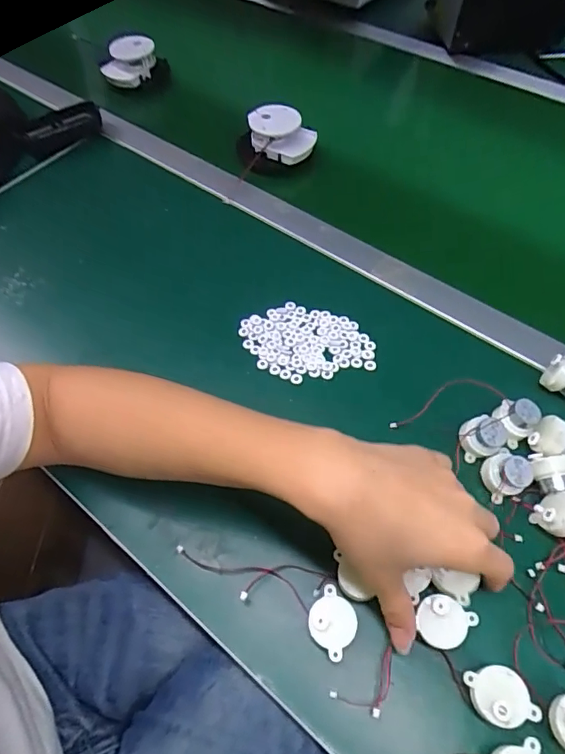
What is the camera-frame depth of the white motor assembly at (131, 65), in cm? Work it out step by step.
Opposite edges: (100, 65), (155, 65)
Real size across the line of sight ≈ 8.4 cm
Size in the image = 155 - 100 = 55 px
Focal length ≈ 490 px
Depth = focal length · real size / size in the image = 490 · 8.4 / 55 = 74.8 cm
